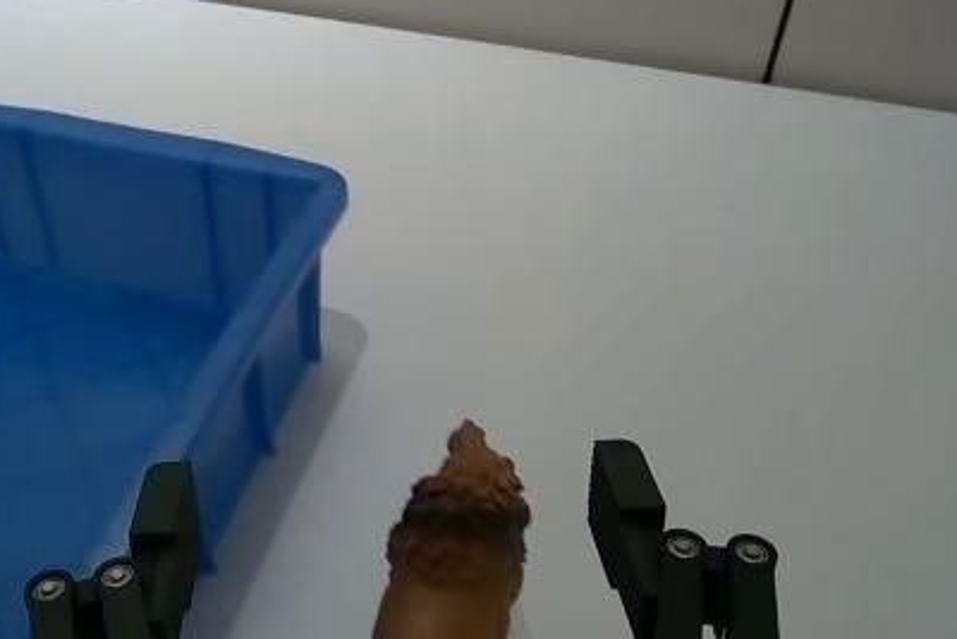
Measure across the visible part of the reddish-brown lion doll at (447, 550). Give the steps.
Actual span ~ 3.3 cm
Endpoints: (387, 541), (524, 563)
Span in the image = sqrt((524 - 387)**2 + (563 - 541)**2) = 139 px
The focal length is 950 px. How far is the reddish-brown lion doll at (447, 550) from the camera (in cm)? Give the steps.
Depth = focal length * actual span / span in the image = 950 * 3.3 / 139 = 22.6 cm
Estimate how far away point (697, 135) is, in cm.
47.7
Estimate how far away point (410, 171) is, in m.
0.453
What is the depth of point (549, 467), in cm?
31.8
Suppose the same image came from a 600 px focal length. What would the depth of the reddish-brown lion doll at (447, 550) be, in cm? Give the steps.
Depth = focal length * actual span / span in the image = 600 * 3.3 / 139 = 14.2 cm
